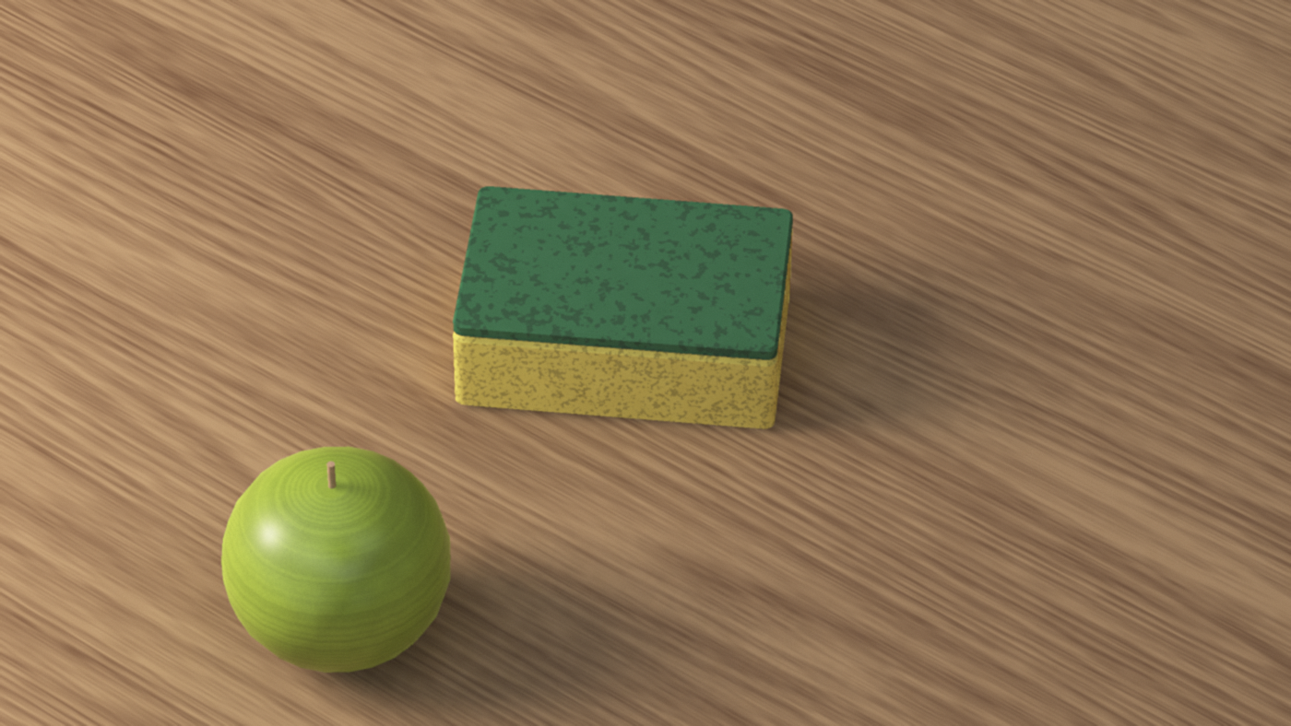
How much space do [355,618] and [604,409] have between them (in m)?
0.160

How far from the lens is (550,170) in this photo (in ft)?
5.281

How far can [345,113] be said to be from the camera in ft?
5.353

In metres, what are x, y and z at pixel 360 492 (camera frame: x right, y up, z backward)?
(-0.092, -0.042, -1.397)

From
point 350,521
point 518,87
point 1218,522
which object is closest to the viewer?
point 350,521

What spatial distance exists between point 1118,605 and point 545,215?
0.813 ft

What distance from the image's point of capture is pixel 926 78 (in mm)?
1649

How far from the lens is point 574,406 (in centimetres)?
151.4

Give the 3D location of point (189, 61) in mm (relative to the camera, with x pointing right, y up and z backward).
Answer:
(-174, 115, -1653)

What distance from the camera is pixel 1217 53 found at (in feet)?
5.448

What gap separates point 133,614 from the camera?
145.1 centimetres

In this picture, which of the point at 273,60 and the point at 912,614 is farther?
the point at 273,60

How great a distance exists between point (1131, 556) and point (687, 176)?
243 mm

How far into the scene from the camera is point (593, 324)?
4.899 feet

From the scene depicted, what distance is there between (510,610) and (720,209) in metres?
0.176

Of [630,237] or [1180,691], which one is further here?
[630,237]

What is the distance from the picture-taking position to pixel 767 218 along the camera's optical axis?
1532 mm
